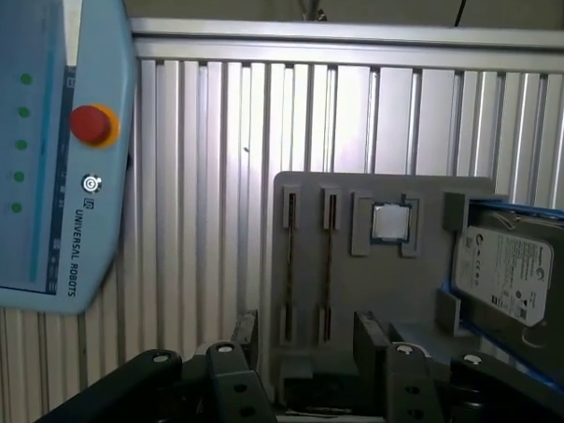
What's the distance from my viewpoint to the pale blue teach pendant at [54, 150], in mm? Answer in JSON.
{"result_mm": 315}
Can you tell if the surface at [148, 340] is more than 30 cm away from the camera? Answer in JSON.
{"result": true}
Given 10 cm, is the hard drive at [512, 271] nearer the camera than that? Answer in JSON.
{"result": false}
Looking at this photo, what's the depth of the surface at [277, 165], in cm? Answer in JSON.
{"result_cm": 34.9}
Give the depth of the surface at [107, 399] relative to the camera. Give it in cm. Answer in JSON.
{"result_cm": 8.3}
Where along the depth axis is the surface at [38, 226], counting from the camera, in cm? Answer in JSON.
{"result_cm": 32.3}
